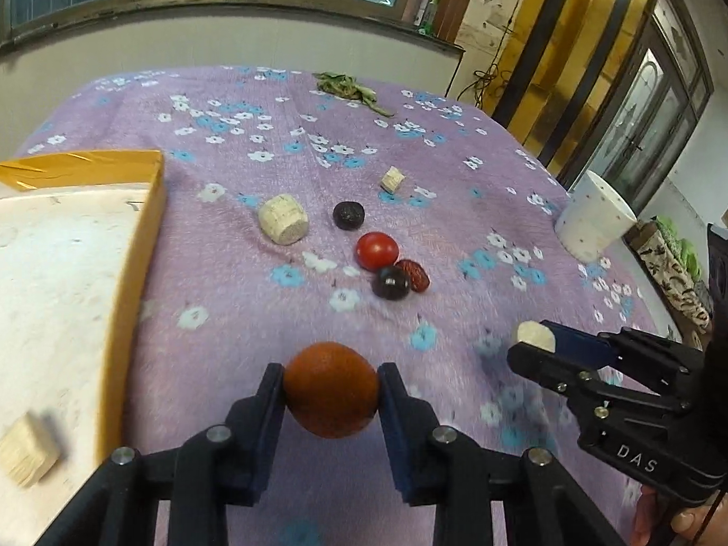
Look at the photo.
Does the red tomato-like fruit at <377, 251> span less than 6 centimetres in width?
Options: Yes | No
Yes
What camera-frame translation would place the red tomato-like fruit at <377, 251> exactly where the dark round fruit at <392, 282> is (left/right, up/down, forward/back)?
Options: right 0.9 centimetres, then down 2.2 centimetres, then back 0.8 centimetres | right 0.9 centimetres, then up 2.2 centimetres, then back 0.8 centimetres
right 0.9 centimetres, then down 2.2 centimetres, then back 0.8 centimetres
